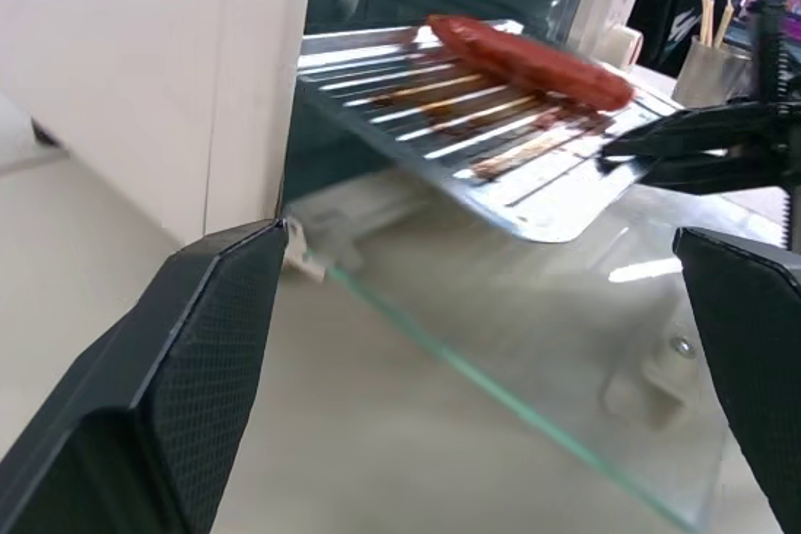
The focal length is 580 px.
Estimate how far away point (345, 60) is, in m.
0.257
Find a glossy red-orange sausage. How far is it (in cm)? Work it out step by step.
Pixel: (531, 64)
Endpoints: (432, 29), (631, 101)
Size in the image = sqrt((631 - 432)^2 + (101 - 29)^2) = 212 px
True size ≈ 11.4 cm
Depth = focal length * true size / size in the image = 580 * 11.4 / 212 = 31.2 cm
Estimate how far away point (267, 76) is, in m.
0.167
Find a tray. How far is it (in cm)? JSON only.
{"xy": [511, 152], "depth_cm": 22.5}
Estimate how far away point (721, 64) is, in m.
0.559
